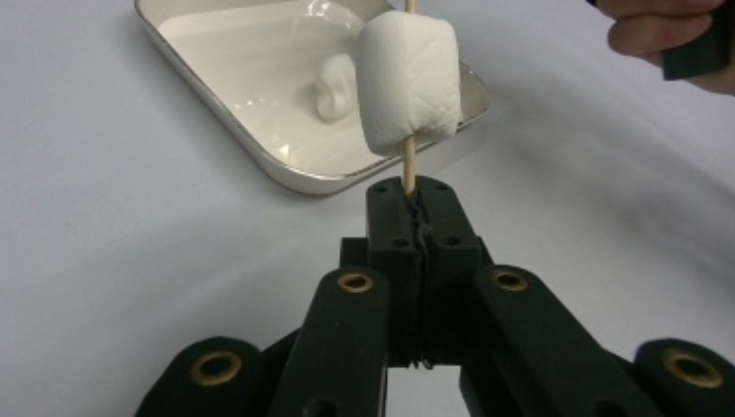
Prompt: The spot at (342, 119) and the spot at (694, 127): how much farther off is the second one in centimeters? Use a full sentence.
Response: The range offset of the spot at (694, 127) beyond the spot at (342, 119) is 13.5 centimetres.

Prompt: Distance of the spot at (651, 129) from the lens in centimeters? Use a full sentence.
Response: In this image, the depth of the spot at (651, 129) is roughly 32.8 centimetres.

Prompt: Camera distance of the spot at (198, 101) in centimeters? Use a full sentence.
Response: From the viewpoint of this photo, the spot at (198, 101) is 19.7 centimetres away.

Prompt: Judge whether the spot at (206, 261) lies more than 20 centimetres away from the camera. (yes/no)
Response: no

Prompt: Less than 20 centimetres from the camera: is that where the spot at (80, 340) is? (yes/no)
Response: yes

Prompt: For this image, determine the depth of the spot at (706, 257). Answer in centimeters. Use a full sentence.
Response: Along the camera's viewing axis, the spot at (706, 257) is 24.7 centimetres out.

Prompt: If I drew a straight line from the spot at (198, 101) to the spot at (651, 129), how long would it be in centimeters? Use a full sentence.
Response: The direct distance between the spot at (198, 101) and the spot at (651, 129) works out to 32.4 centimetres.

